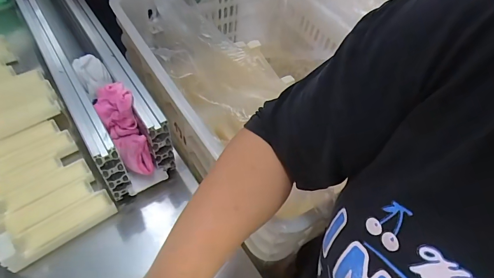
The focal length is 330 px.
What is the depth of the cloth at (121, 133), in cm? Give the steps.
Endpoints: (105, 84), (150, 174)
True size ≈ 14.2 cm
Size in the image = √((150 − 105)² + (174 − 84)²) = 101 px
Distance from the camera = focal length × true size ÷ size in the image = 330 × 14.2 ÷ 101 = 46.4 cm
